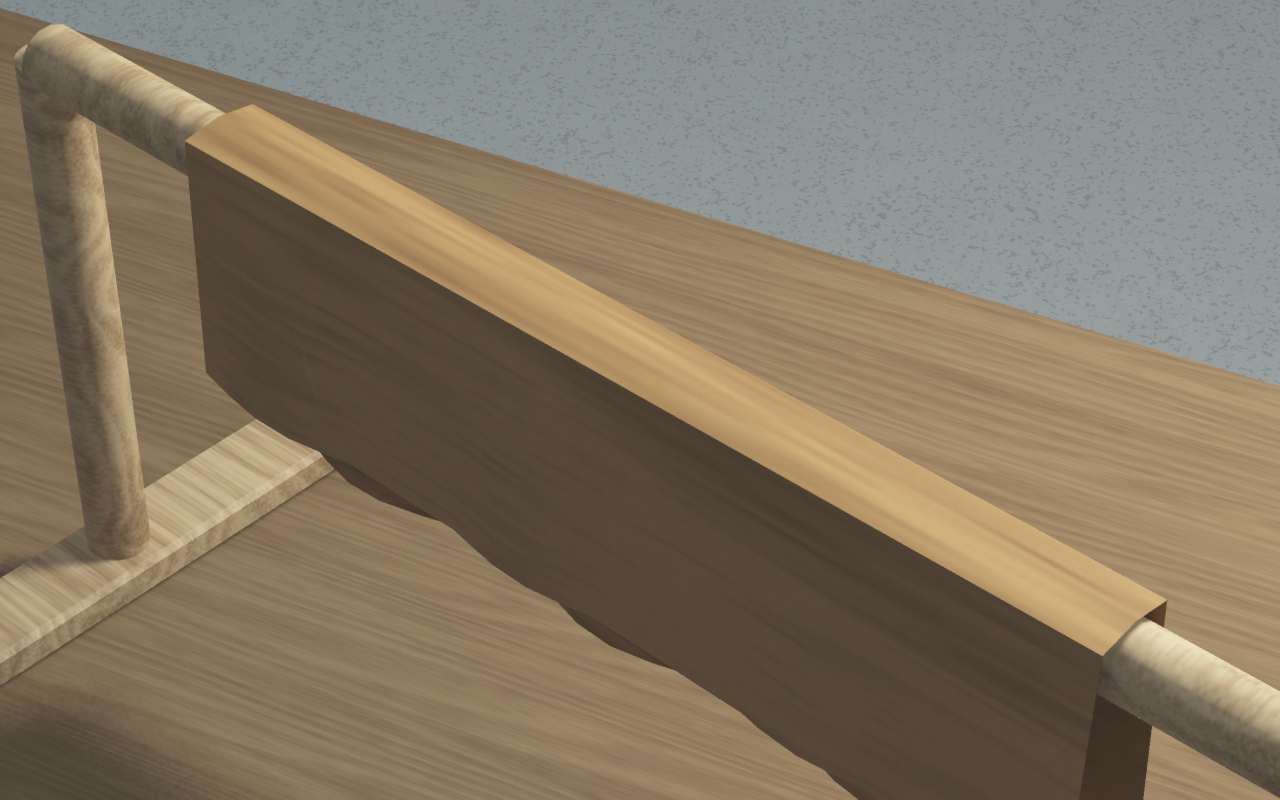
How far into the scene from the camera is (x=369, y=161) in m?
1.14

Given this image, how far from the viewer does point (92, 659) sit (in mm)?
927

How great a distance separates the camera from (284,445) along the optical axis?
0.99 meters

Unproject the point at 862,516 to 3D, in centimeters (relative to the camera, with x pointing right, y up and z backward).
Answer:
(4.9, -2.5, -67.6)

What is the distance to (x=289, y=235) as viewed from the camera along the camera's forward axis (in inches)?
30.68

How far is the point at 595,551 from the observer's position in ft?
2.45

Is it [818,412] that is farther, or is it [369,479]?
[369,479]

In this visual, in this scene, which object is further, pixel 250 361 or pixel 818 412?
pixel 250 361

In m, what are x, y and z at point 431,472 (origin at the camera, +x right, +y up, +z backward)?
(-0.053, -0.018, -0.783)

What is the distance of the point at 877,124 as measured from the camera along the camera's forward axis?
260.3cm

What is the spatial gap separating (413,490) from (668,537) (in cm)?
9.4

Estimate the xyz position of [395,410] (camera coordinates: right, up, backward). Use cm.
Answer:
(-6.2, -0.3, -78.2)

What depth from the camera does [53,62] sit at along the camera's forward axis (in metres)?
0.83

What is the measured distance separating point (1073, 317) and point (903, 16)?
457 mm

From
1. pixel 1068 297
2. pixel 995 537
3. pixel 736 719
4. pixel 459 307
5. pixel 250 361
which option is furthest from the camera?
pixel 1068 297

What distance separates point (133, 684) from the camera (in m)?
0.92

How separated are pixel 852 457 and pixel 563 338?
80 millimetres

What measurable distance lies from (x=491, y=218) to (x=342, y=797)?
0.948ft

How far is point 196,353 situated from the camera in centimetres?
104.6

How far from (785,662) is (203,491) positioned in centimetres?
31.0

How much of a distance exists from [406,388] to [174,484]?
22.0 cm

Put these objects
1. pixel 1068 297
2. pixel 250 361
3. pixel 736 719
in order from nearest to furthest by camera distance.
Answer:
pixel 250 361 < pixel 736 719 < pixel 1068 297

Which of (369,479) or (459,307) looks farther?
(369,479)
